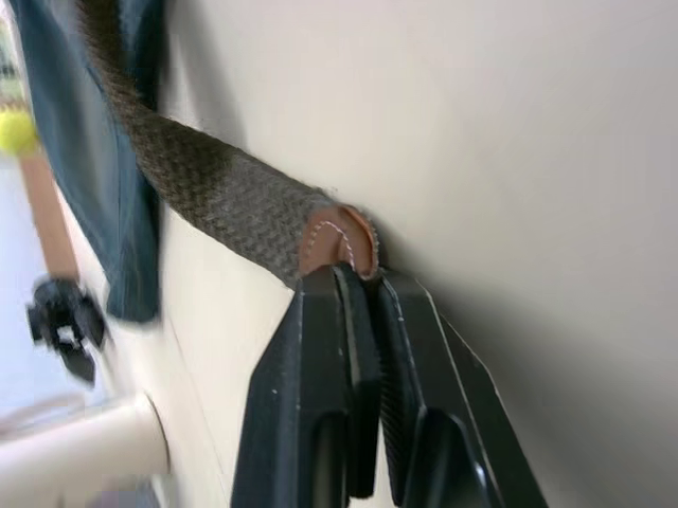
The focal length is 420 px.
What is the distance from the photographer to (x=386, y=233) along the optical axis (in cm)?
9.3

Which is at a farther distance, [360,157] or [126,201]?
[126,201]

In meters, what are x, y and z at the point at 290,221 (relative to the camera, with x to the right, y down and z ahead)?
(-0.014, -0.009, 0.120)

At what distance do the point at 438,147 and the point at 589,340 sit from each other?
0.138 feet

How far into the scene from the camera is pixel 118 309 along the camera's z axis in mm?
281

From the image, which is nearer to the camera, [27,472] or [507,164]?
[507,164]

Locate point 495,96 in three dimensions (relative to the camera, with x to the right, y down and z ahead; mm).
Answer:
(26, -26, 69)

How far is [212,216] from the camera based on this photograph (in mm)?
140

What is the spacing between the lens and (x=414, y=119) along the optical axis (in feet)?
0.269

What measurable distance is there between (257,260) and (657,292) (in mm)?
103

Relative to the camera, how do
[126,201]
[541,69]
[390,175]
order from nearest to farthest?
[541,69]
[390,175]
[126,201]

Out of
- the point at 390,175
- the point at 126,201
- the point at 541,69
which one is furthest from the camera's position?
the point at 126,201

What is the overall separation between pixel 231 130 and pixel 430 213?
8.8cm

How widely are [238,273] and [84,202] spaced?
23.9cm

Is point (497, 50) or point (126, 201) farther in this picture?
point (126, 201)

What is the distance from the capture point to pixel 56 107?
0.326m

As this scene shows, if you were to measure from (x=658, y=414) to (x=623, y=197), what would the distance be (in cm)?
3.2

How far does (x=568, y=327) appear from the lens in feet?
0.219

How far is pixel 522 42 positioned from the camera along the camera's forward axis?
6.4 centimetres

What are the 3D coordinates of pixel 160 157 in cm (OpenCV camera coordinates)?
(-5.9, -3.1, 13.7)

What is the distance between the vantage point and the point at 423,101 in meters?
0.080

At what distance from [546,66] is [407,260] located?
0.144 feet

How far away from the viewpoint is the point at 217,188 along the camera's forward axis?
0.454ft
